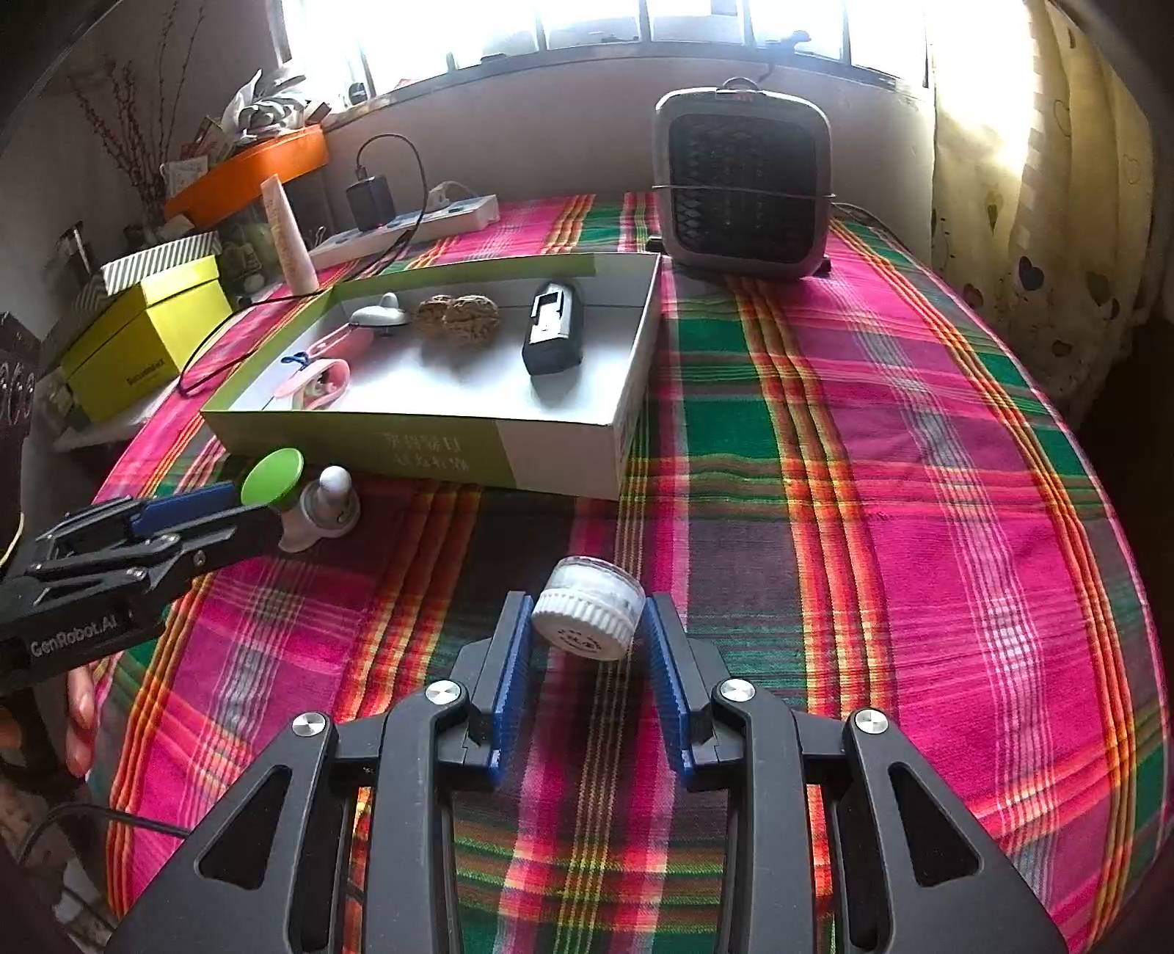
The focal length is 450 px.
With the camera held level facing south, which way from centre lies the green lid, east or west? Answer: east
If I nudge the green lid closer to the white ribbed cap near (x=588, y=607), which way does it travel in the photo, left or right? Answer: right
